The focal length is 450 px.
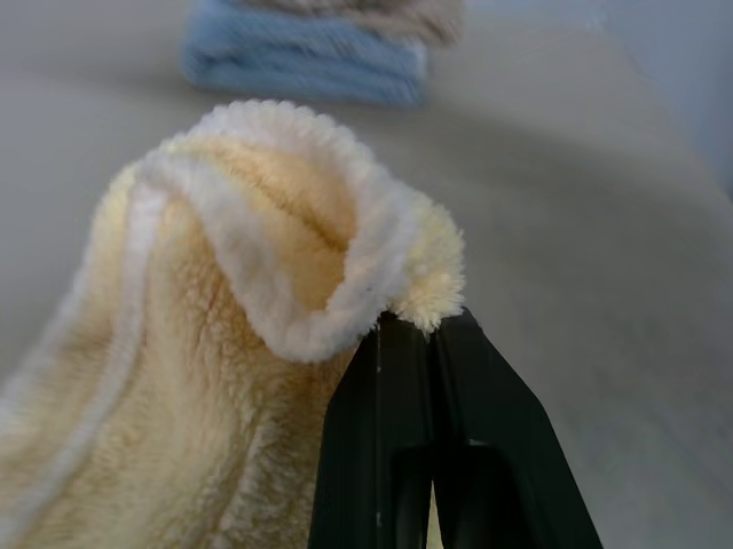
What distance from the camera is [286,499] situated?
8.3 cm

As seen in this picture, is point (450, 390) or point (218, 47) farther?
point (218, 47)

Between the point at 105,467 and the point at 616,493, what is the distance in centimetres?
16.8

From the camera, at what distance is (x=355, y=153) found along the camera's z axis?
85mm

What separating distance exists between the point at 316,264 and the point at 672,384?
0.191 m

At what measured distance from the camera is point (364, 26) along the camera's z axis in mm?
319

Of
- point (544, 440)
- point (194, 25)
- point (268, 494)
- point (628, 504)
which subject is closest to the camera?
point (544, 440)

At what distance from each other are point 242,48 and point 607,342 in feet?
0.944

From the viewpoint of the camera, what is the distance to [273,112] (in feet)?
0.313

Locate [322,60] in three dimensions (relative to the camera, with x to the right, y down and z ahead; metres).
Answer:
(-0.031, -0.151, 0.313)

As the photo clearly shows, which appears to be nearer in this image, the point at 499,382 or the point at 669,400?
the point at 499,382

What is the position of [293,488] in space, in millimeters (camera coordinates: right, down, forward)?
(-14, 40, 84)

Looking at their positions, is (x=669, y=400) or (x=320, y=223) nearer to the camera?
(x=320, y=223)

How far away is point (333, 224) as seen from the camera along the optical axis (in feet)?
0.292

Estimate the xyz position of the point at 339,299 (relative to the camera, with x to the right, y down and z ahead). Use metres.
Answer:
(-0.004, 0.004, 0.075)

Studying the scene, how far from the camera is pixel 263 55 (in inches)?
12.12

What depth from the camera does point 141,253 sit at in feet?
0.341

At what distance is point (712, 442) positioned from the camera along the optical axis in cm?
18.4

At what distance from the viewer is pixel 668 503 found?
165 mm

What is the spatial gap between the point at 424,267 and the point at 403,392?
21 mm

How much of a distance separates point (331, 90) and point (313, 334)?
0.273m

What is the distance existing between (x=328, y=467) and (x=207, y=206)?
6.0cm

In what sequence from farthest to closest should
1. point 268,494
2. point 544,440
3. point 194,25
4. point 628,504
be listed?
1. point 194,25
2. point 628,504
3. point 268,494
4. point 544,440
